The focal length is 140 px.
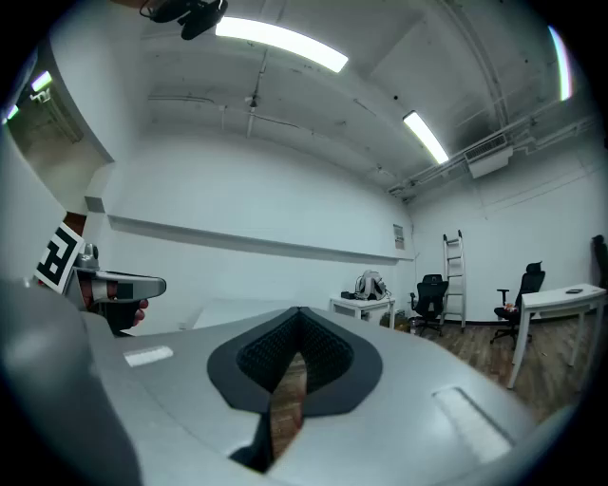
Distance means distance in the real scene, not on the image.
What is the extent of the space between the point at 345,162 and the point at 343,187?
49.0cm

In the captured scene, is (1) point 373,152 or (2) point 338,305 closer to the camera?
(2) point 338,305

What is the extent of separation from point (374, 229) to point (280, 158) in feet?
6.58

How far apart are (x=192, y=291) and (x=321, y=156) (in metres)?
2.72

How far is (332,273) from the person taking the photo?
2.04 m

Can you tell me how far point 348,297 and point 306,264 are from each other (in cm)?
74.6

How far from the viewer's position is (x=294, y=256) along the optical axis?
1869 mm

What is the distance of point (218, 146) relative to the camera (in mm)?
1616

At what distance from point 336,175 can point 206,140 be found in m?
2.13

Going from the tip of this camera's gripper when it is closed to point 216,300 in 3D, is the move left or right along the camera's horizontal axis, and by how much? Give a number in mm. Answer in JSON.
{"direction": "left", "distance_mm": 880}

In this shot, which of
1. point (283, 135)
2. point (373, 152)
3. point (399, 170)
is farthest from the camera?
point (399, 170)

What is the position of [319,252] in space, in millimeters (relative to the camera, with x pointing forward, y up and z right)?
(2030, -150, 263)

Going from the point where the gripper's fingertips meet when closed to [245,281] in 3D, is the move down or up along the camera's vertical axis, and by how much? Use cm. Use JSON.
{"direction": "down", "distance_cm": 41.1}

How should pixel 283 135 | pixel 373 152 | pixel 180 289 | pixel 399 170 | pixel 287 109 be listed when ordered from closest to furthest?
pixel 180 289 → pixel 287 109 → pixel 283 135 → pixel 373 152 → pixel 399 170

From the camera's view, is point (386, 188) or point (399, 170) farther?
point (386, 188)

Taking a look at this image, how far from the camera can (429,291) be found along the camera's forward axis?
5.566 feet

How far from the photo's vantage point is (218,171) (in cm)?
157.0

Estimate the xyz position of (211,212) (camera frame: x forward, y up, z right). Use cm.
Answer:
(145.3, 33.5, -102.1)

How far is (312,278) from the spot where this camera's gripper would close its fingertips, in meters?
1.85

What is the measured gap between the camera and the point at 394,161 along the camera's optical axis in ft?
7.43

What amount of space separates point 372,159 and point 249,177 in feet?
6.76

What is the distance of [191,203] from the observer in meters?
1.38

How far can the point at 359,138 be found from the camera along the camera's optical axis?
1949 mm

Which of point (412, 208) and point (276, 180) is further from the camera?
point (412, 208)

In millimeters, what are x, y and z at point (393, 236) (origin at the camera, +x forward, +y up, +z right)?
(2649, 98, 1907)

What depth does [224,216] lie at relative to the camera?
1504 millimetres

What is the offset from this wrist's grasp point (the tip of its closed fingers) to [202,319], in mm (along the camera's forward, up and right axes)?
(616, -433, -606)
